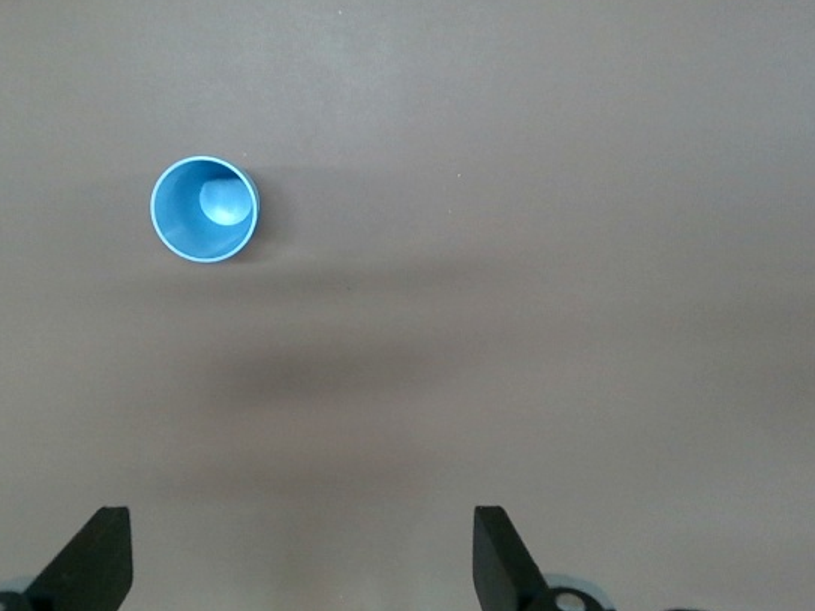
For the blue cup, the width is 3.7 in.
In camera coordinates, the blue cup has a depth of 21.0 in.
